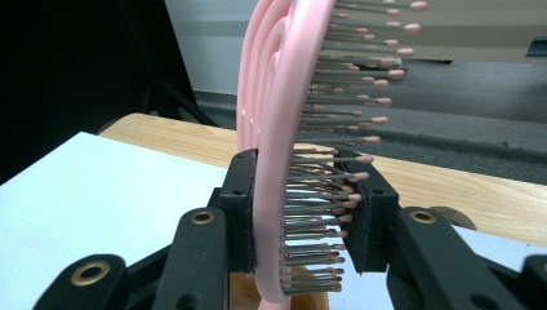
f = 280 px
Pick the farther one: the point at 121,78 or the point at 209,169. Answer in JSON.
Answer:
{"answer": "point at 121,78"}
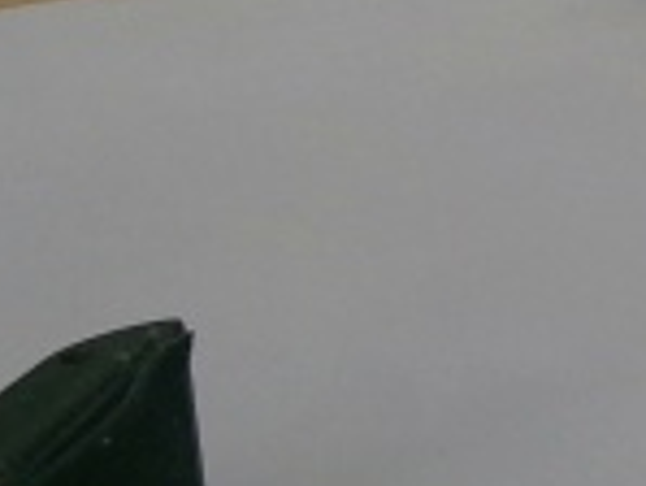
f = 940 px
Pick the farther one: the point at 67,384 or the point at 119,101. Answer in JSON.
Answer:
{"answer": "point at 119,101"}
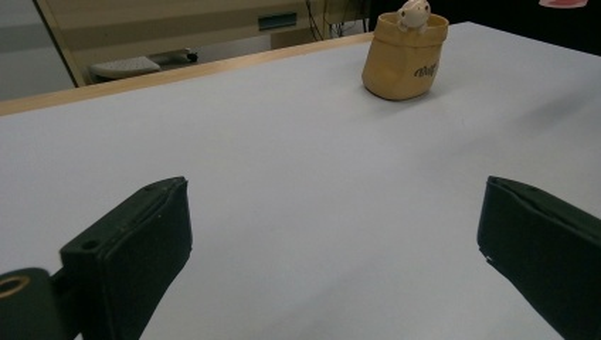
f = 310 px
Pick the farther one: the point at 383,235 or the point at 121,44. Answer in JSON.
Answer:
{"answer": "point at 121,44"}
